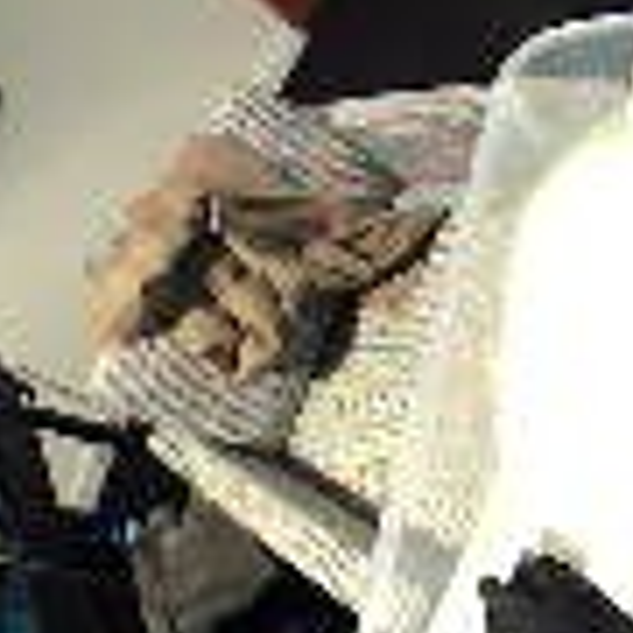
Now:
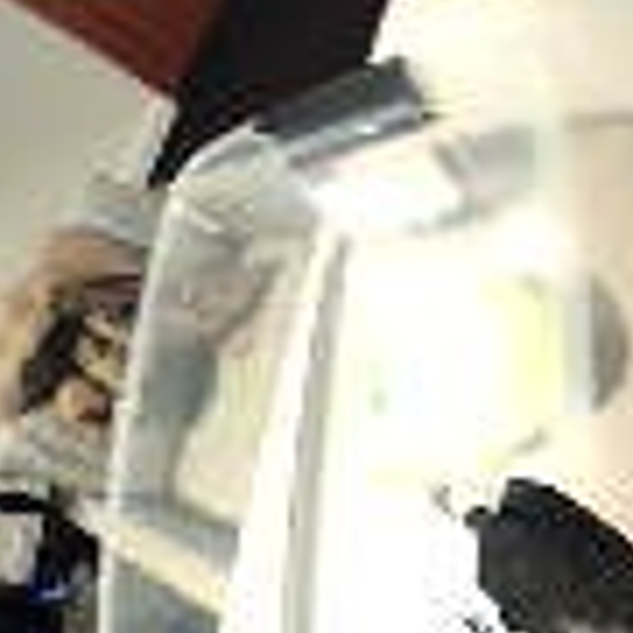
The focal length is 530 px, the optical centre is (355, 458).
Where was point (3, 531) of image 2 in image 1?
[77, 458]
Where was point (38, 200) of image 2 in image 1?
[157, 109]
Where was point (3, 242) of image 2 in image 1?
[110, 155]
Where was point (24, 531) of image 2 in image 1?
[96, 460]
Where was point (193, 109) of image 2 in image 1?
[320, 42]
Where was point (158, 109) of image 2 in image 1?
[285, 36]
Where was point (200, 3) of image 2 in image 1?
out of view
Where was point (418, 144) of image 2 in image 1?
out of view
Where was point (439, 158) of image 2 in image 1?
out of view
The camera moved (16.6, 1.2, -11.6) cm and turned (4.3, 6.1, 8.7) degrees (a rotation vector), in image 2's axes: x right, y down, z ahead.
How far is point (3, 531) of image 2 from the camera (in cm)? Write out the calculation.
In image 1: (77, 458)
Lens distortion: too large to triangulate
Depth: about 234.7 cm
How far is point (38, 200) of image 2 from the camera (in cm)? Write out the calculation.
In image 1: (157, 109)
Lens distortion: too large to triangulate
Depth: about 213.1 cm
